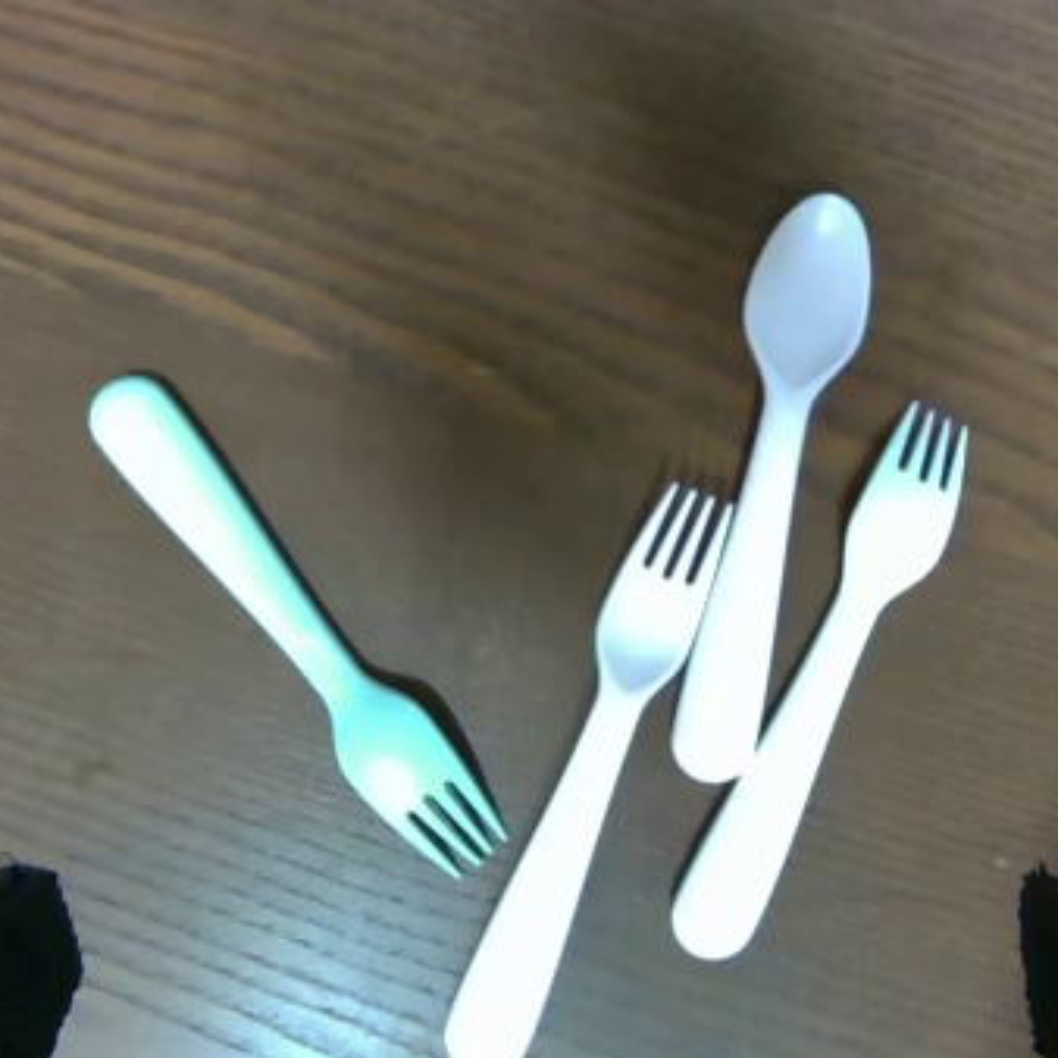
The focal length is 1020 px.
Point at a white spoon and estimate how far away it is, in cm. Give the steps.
Location: (812, 277)
Opposite edges: (711, 780), (828, 197)
Apparent size = sqrt((828 - 711)**2 + (780 - 197)**2) = 595 px
Actual size ~ 15.8 cm
Depth = focal length * actual size / apparent size = 1020 * 15.8 / 595 = 27.1 cm
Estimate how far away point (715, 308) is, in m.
0.282
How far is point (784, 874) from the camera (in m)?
0.270
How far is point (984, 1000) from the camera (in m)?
0.269
